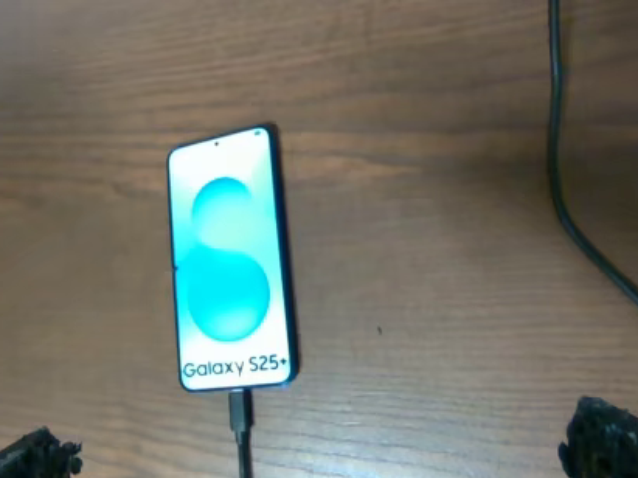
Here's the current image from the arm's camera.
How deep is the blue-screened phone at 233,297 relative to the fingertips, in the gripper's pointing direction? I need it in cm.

The blue-screened phone at 233,297: 19.3 centimetres.

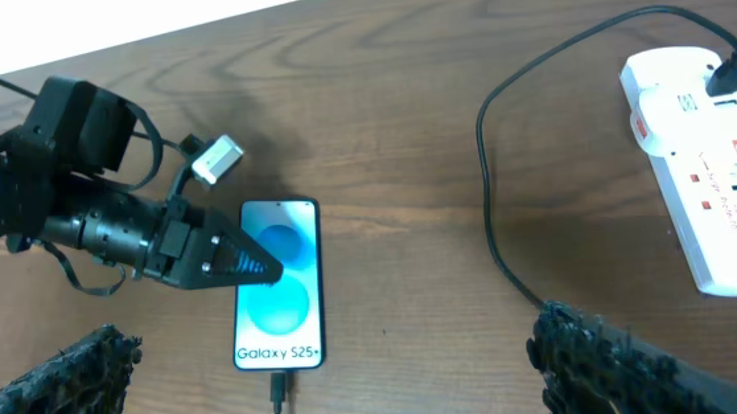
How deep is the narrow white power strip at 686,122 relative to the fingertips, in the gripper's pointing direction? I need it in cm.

The narrow white power strip at 686,122: 22.5 centimetres.

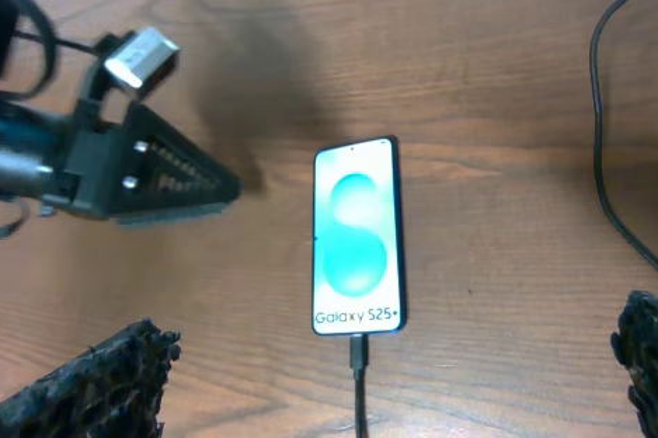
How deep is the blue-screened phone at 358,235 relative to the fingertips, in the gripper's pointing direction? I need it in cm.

The blue-screened phone at 358,235: 24.1 centimetres.

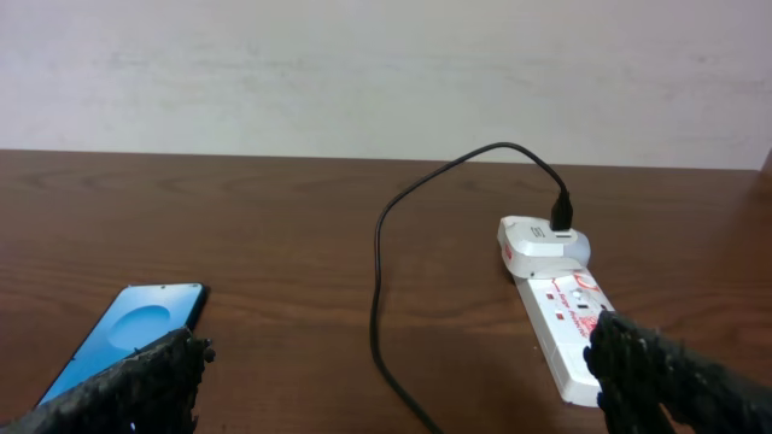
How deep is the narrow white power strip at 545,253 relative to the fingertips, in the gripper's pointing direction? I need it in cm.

The narrow white power strip at 545,253: 21.3 centimetres.

